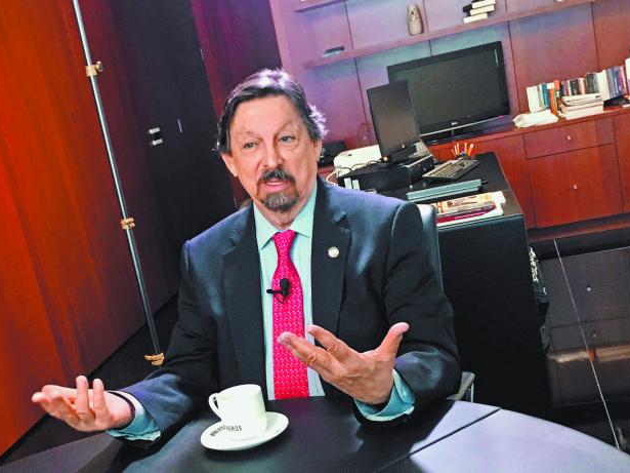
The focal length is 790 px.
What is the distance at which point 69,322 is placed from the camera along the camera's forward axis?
4316 mm

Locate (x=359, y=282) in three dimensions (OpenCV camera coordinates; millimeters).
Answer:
(98, 103, 1759)

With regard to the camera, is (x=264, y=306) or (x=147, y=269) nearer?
(x=264, y=306)

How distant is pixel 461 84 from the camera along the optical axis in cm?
562

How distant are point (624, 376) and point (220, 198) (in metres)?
4.37

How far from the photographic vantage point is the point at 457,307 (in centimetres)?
316

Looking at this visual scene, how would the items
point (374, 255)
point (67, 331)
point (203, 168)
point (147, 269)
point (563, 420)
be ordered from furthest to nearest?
point (203, 168), point (147, 269), point (67, 331), point (563, 420), point (374, 255)

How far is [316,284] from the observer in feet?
5.80

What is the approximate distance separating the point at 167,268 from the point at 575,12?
341cm

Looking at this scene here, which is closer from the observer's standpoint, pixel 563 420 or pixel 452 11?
pixel 563 420

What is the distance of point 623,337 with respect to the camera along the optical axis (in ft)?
11.8

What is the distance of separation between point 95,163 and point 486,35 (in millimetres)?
2875

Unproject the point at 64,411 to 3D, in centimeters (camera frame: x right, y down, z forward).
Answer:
(-44, 30, 138)

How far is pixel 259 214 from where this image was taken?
75.9 inches

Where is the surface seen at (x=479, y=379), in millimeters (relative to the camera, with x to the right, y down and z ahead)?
(668, 577, 3180)

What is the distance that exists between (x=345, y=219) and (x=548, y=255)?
3.57 m

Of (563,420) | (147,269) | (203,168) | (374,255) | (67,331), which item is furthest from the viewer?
(203,168)

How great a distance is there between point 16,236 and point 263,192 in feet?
8.18

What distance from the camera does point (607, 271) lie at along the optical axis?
14.9 feet

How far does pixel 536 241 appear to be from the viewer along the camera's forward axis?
17.9 ft

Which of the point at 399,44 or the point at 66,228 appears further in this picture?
the point at 399,44

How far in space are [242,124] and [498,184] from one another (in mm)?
2008

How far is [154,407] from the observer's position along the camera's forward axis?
1.52 meters
